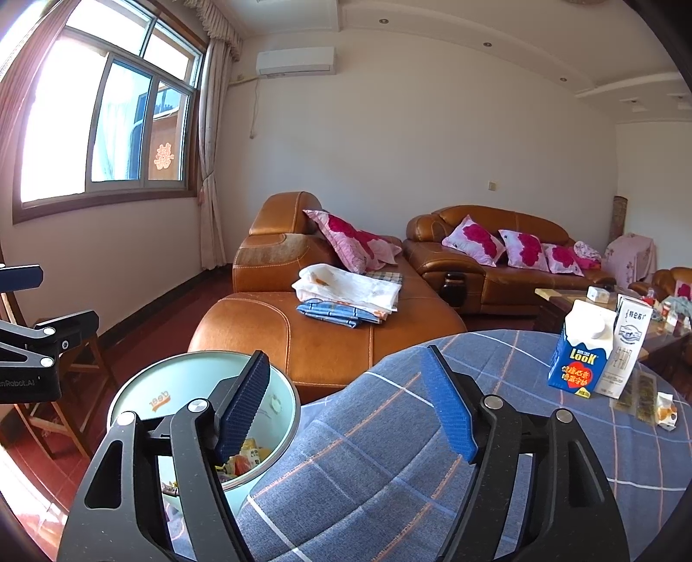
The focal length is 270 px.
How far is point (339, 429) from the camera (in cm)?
20.5
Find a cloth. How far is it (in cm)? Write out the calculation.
Location: (335, 313)
Edge pixels: (299, 304), (379, 323)
Apparent size = √((379 − 299)² + (323 − 304)²) = 82 px
Actual size ≈ 28.8 cm
Depth = focal length × actual size / apparent size = 270 × 28.8 / 82 = 94.8 cm
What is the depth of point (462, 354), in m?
0.325
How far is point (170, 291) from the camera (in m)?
1.916
